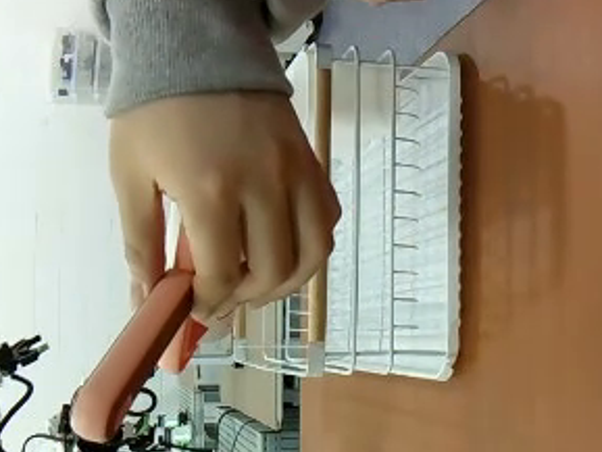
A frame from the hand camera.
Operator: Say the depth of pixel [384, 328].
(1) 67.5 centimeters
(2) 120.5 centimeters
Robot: (1) 67.5 centimeters
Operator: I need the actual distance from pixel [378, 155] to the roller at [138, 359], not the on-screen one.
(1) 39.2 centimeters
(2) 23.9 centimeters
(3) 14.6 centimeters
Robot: (1) 39.2 centimeters
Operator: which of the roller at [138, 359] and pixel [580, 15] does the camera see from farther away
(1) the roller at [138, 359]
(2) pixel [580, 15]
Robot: (2) pixel [580, 15]
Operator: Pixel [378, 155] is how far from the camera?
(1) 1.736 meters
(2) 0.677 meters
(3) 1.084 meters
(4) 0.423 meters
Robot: (2) 0.677 meters
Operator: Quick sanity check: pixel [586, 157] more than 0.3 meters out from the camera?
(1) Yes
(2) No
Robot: (1) Yes
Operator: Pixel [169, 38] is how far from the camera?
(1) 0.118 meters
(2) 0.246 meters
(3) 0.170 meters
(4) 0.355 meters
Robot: (4) 0.355 meters
